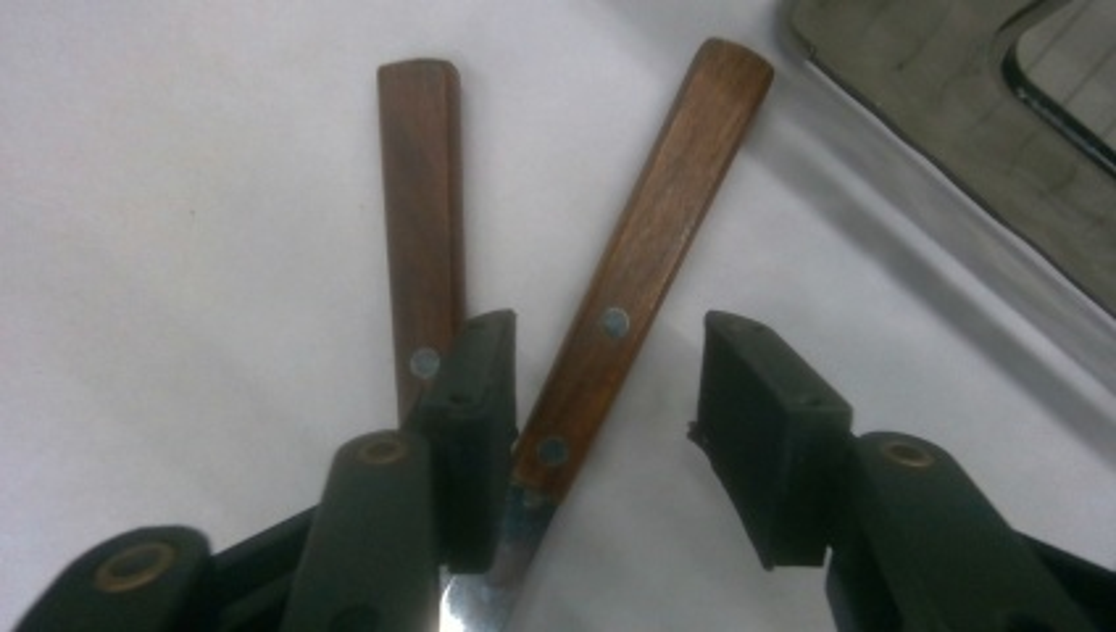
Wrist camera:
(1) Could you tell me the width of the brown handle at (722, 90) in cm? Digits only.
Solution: 1.3
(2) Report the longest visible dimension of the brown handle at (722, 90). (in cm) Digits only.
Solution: 9.7
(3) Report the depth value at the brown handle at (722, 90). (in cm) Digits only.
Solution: 11.3
